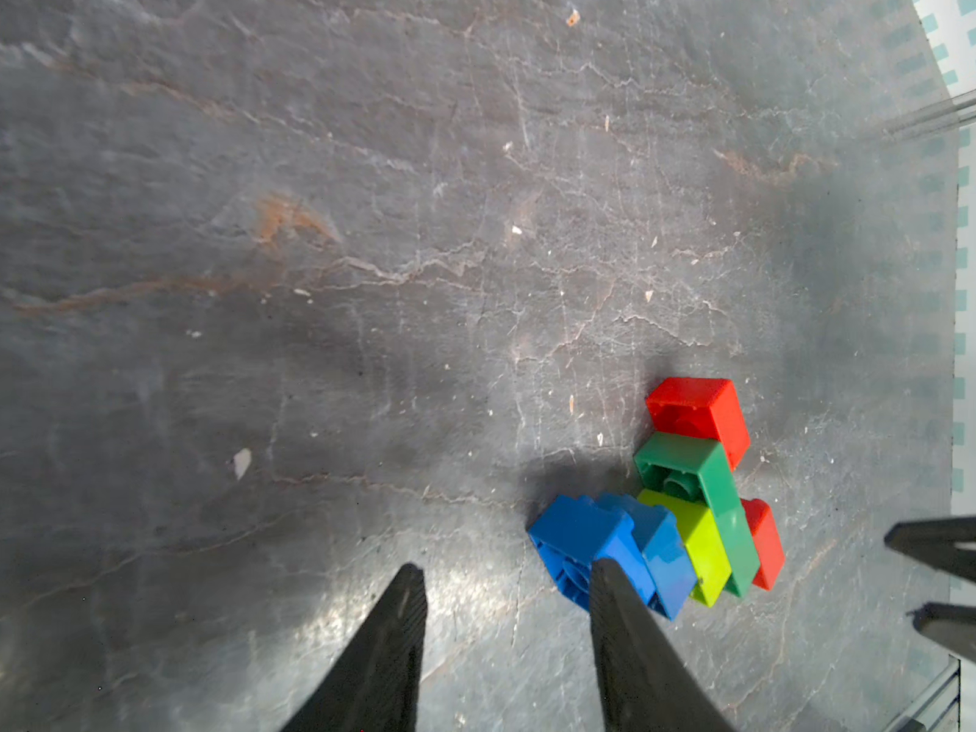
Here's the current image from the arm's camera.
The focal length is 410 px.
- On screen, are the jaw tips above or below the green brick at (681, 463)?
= below
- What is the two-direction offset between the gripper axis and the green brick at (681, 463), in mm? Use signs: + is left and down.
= (-72, 22)
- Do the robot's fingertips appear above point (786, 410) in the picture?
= no
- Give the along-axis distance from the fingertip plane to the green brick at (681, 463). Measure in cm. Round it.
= 7
